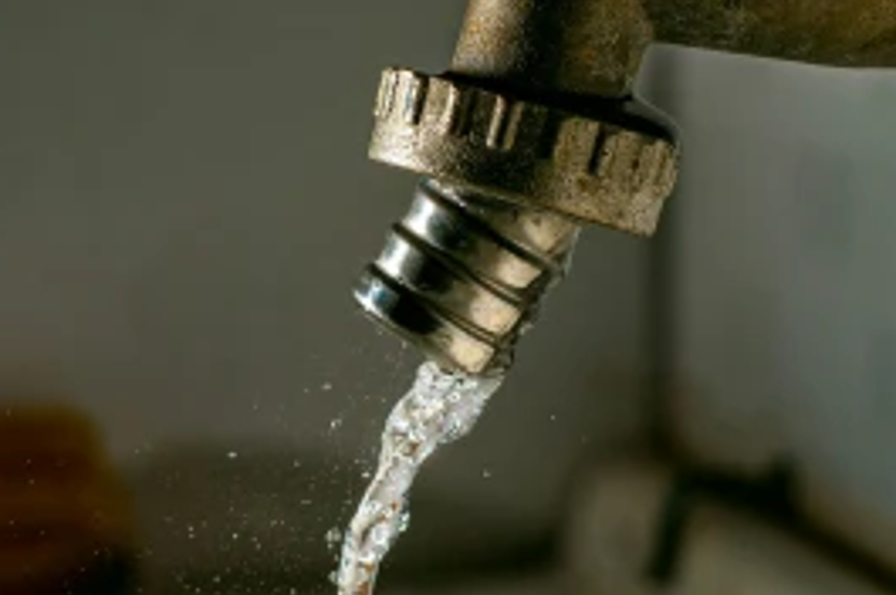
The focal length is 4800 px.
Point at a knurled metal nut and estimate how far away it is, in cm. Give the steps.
Pixel: (525, 150)
Edge pixels: (376, 109), (671, 187)
Apparent size = sqrt((671 - 376)^2 + (187 - 109)^2) = 305 px
Actual size: about 3.4 cm
Depth = focal length * actual size / apparent size = 4800 * 3.4 / 305 = 53.5 cm
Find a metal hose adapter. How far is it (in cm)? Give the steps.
Pixel: (498, 207)
Edge pixels: (370, 316), (630, 99)
Apparent size = sqrt((630 - 370)^2 + (316 - 99)^2) = 339 px
Actual size: about 3.8 cm
Depth = focal length * actual size / apparent size = 4800 * 3.8 / 339 = 53.8 cm
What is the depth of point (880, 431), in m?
0.76
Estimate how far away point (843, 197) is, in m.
0.78
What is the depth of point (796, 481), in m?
0.81
